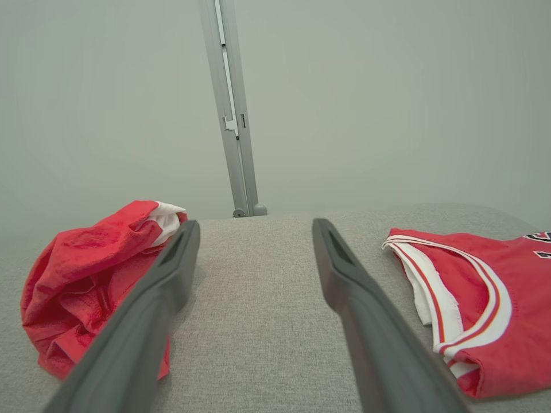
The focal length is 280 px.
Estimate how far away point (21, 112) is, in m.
0.78
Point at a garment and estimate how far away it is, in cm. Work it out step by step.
Location: (88, 268)
Edge pixels: (33, 342), (140, 201)
Apparent size = √((140 - 33)² + (342 - 201)²) = 177 px
True size ≈ 15.3 cm
Distance from the camera = focal length × true size / apparent size = 280 × 15.3 / 177 = 24.2 cm
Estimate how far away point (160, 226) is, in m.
0.27
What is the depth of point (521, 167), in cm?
72.3
